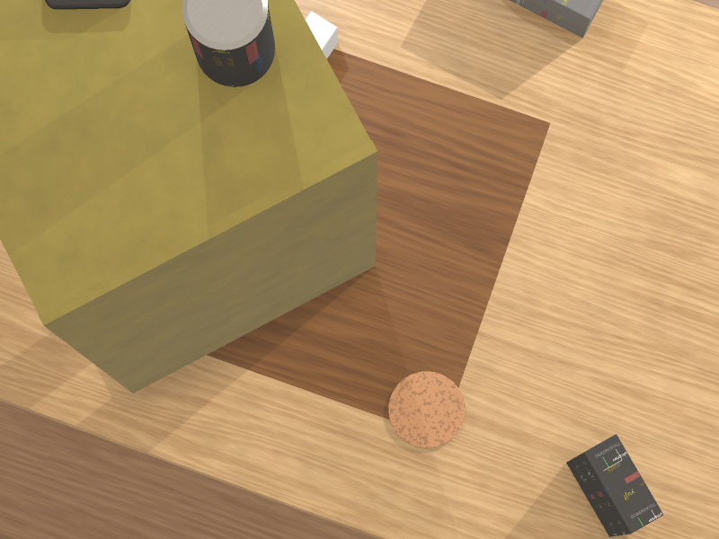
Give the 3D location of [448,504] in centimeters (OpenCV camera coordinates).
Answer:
(9.8, 26.0, 210.5)

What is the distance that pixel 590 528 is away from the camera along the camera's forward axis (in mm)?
2100

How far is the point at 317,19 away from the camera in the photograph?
2129 mm

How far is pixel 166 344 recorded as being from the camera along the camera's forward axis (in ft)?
6.34

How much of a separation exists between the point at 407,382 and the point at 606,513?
0.879ft

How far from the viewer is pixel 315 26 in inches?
83.76

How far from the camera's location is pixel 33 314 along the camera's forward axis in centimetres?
214.1

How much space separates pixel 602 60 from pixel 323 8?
32.6 centimetres

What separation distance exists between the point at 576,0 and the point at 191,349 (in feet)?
1.89

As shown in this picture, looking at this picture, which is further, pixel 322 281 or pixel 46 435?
pixel 46 435

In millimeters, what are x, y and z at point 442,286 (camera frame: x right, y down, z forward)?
(94, 19, 2144)

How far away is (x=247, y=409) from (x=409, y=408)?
0.593 ft

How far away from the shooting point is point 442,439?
2.11 metres

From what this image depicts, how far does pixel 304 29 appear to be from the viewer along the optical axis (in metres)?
1.58

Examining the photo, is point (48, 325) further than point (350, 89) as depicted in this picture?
No

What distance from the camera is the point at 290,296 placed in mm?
2042

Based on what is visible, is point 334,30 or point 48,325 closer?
point 48,325
